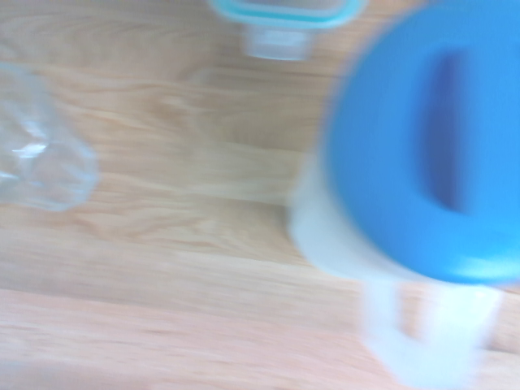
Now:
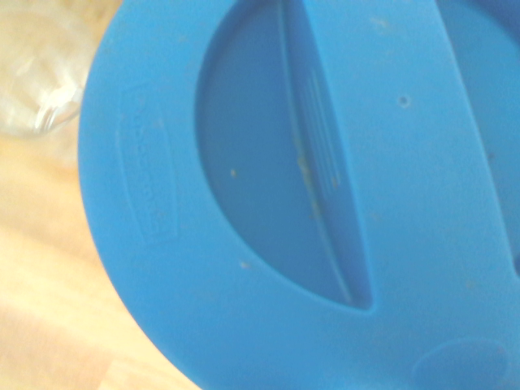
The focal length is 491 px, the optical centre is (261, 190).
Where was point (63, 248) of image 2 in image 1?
[82, 303]
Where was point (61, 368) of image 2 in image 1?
out of view
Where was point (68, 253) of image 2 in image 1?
[88, 305]
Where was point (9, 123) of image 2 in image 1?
out of view
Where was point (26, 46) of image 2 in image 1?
out of view
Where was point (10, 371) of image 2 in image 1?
out of view
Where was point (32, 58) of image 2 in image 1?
out of view
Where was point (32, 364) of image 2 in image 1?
out of view
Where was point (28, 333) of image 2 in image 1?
out of view
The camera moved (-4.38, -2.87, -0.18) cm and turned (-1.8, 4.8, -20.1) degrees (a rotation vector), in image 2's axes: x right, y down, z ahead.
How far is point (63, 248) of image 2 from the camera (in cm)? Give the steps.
In image 1: (82, 303)
Lens distortion: small
Corrected for the turn = (82, 303) rotated by (1.8, -4.8, 20.1) degrees = (9, 213)
Parallax in x = 9 − 63 = -54 px
Pixels from centre = 9 − 261 = -252 px
Depth = (focal length × move right − pixels from centre × move ahead) ÷ parallax = (491 × (-4.38) − (-252) × (-0.18)) ÷ (-54) = (-2150.58 − 45.36) ÷ (-54) = -2195.94 ÷ (-54) = 40.7 cm
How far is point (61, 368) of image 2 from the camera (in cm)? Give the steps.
In image 1: out of view, so can't triangulate
Depth ≈ 39.5 cm
